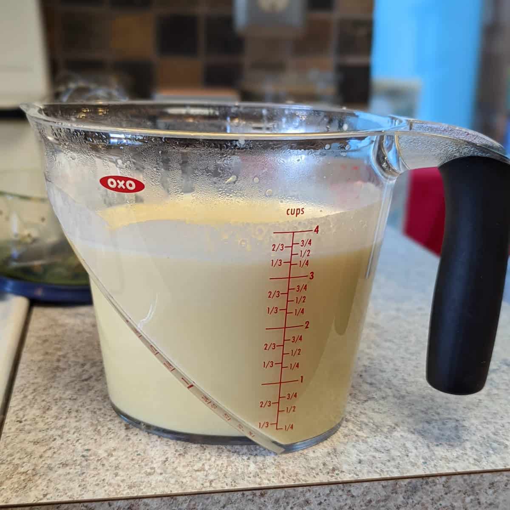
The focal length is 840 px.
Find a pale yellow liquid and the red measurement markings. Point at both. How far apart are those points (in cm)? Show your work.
Pale yellow liquid: at (231, 315), depth: about 33.7 cm
Red measurement markings: at (296, 313), depth: about 34.3 cm
Offset across the image: about 2.7 cm
Depth offset = 34.3 - 33.7 = 0.6 cm
Distance = sqrt(offset across the image^2 + depth offset^2) = sqrt(2.7^2 + 0.6^2) = 2.8 cm
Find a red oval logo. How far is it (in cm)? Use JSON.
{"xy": [121, 184], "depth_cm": 32.9}
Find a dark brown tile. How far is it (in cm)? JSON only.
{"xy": [84, 31], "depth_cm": 109.9}
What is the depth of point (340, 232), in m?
0.337
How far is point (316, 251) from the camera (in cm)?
33.4
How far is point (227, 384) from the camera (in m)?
0.350
